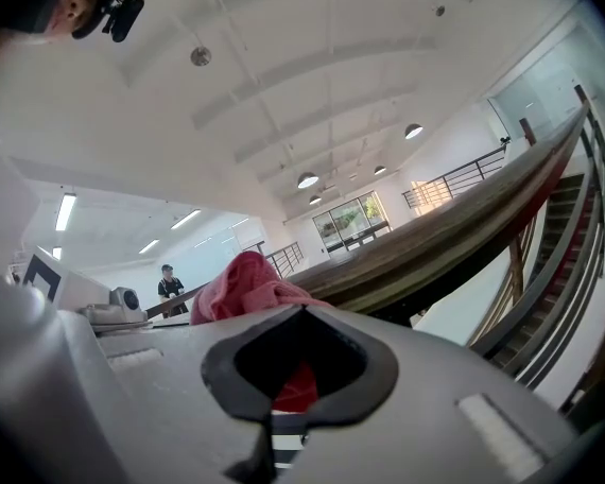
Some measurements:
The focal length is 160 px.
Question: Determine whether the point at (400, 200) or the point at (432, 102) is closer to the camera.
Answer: the point at (432, 102)

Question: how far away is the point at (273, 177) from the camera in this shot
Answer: approximately 5.04 m

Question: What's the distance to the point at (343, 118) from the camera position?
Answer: approximately 3.58 m

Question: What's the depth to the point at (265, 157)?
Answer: approximately 4.14 m

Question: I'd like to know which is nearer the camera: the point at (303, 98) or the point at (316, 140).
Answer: the point at (303, 98)

